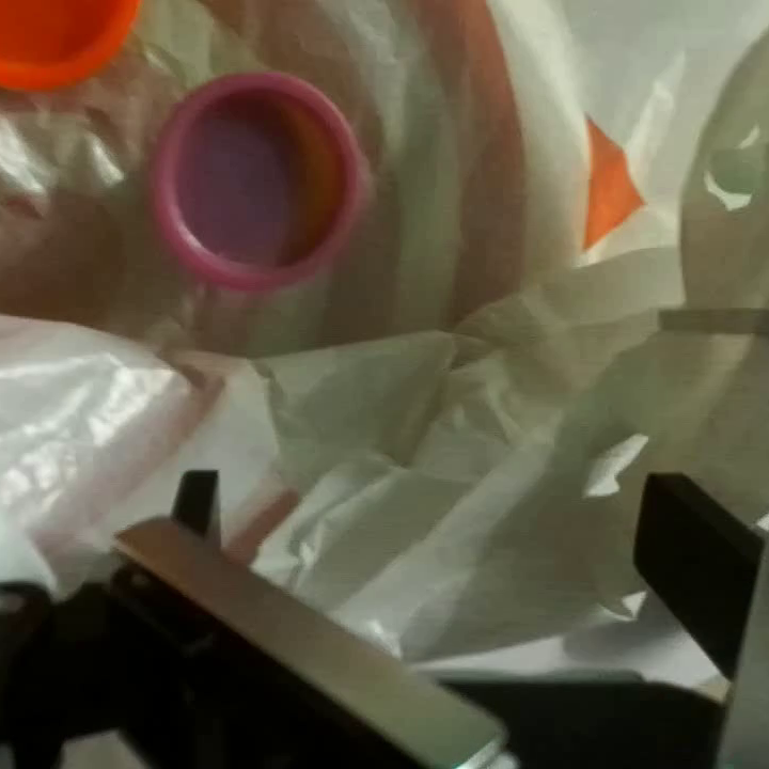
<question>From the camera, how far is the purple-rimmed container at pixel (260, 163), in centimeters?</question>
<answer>Around 19.3 centimeters.</answer>
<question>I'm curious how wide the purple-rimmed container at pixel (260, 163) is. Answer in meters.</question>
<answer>Around 0.052 meters.</answer>
